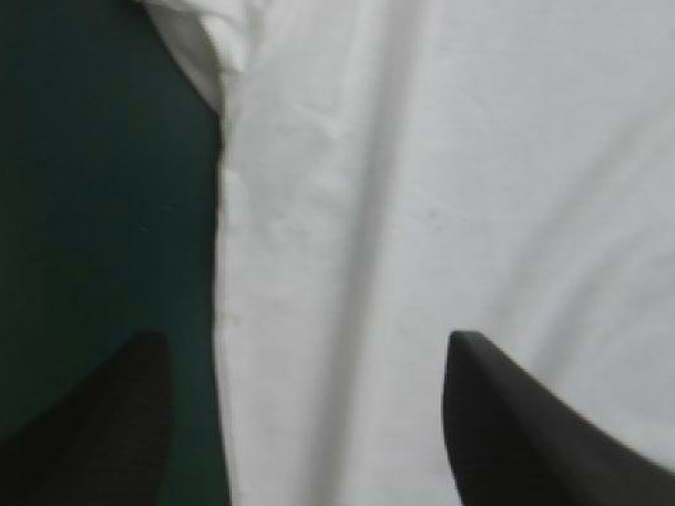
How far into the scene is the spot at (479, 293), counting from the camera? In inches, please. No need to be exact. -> 12 in
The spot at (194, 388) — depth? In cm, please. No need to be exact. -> 28 cm
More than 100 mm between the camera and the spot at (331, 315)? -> yep
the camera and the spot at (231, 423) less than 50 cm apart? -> yep
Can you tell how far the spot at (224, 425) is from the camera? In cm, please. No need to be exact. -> 28 cm
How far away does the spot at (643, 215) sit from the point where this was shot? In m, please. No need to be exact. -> 0.31 m
